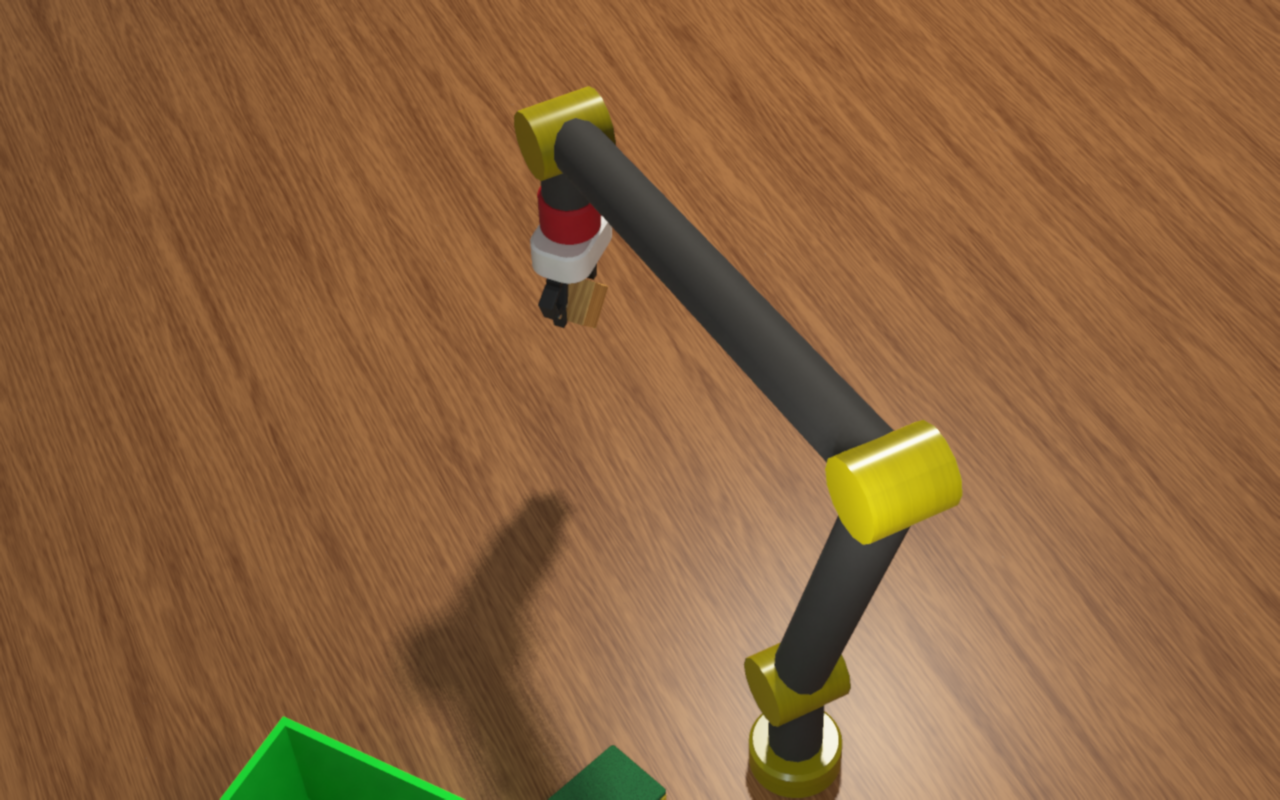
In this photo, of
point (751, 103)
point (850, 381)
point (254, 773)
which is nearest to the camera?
point (254, 773)

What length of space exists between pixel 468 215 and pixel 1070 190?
2.289ft

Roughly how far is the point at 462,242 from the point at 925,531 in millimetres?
658

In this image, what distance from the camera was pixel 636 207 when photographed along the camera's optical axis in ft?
5.17

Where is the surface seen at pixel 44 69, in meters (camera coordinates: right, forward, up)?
(-0.762, 2.518, 0.423)

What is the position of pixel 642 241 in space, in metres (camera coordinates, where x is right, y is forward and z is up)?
(0.002, 1.558, 0.125)

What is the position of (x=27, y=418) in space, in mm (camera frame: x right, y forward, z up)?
(-654, 2101, -20)

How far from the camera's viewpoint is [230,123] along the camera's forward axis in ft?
7.96

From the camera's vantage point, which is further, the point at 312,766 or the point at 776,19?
the point at 776,19

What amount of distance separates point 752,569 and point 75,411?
2.470ft

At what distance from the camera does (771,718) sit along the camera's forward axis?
1.67m

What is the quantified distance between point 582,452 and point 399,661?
30.7 cm

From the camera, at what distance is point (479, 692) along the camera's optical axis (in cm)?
183.7

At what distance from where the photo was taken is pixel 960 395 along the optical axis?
2.06 m

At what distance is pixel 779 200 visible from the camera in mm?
2284

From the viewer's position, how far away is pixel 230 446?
6.762 feet

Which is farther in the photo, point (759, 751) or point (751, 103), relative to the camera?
point (751, 103)

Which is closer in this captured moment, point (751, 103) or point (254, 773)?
point (254, 773)

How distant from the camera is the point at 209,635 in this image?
189.5 centimetres

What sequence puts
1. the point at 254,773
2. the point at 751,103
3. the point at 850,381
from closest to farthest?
the point at 254,773, the point at 850,381, the point at 751,103

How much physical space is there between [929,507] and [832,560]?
0.430 ft

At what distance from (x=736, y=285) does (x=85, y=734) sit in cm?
78.9

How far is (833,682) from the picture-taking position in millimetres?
1652
